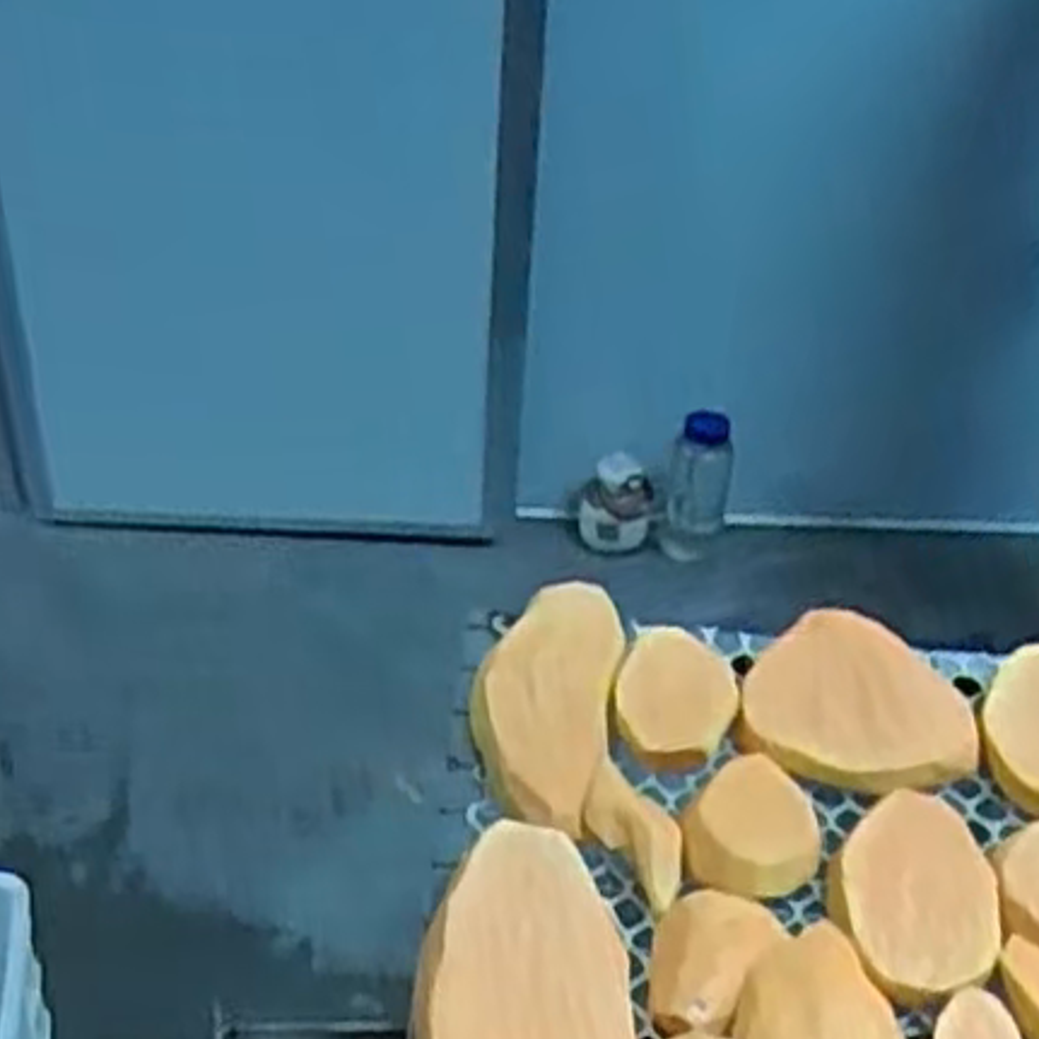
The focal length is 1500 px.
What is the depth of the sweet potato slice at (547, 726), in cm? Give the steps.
Edge pixels: (572, 581), (533, 824)
Physical size: about 12.1 cm
Size in pixels = sqrt((572 - 533)^2 + (824 - 581)^2) = 246 px
Depth = focal length * physical size / size in pixels = 1500 * 12.1 / 246 = 73.8 cm
